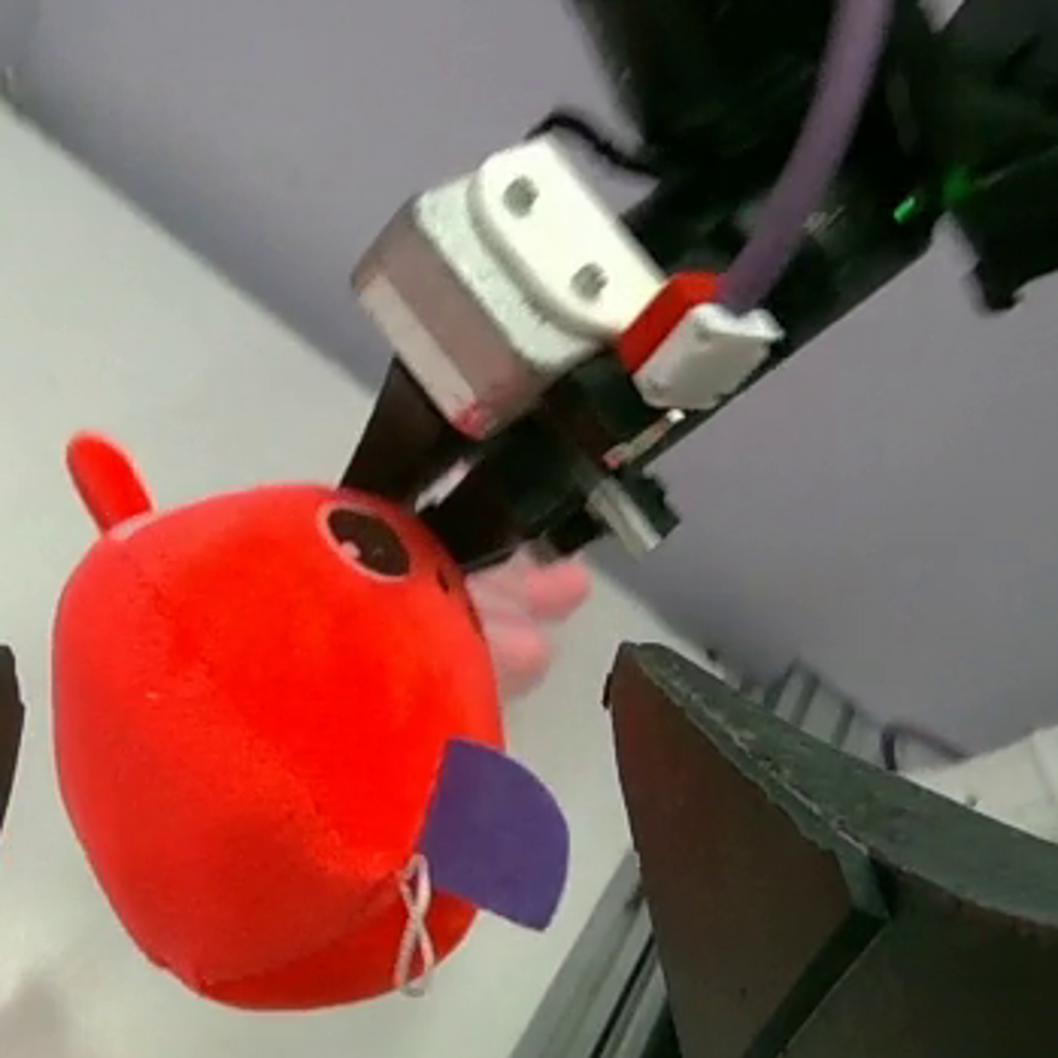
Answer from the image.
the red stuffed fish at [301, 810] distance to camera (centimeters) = 21.9
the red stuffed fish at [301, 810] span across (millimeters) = 96
